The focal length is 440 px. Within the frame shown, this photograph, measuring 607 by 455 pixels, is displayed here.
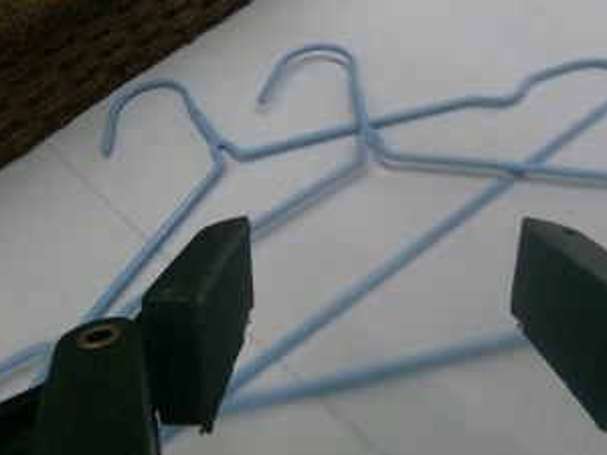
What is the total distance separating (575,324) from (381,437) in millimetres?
98

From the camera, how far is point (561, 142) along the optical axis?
0.206m

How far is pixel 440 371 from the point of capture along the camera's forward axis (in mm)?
161

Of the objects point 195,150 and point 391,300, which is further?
point 195,150

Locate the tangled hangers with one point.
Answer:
(391, 152)

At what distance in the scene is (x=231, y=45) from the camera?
294 millimetres

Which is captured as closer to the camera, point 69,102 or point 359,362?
point 359,362

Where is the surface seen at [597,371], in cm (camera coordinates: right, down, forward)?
(5.1, 2.5, 7.1)

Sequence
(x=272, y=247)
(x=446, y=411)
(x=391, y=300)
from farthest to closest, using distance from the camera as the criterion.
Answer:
(x=272, y=247) > (x=391, y=300) > (x=446, y=411)

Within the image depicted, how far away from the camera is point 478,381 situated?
15.7cm

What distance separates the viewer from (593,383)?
0.073 meters

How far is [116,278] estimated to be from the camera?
21.0cm

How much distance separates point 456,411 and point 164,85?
0.245 m

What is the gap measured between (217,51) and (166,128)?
0.229 ft

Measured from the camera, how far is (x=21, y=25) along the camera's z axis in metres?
0.231

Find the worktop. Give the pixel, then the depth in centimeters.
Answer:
(480, 45), 25.3 centimeters

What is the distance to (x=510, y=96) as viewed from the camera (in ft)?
0.736

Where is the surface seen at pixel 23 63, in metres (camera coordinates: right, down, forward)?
(-0.149, -0.088, 0.249)

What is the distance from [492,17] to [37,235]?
0.289 meters
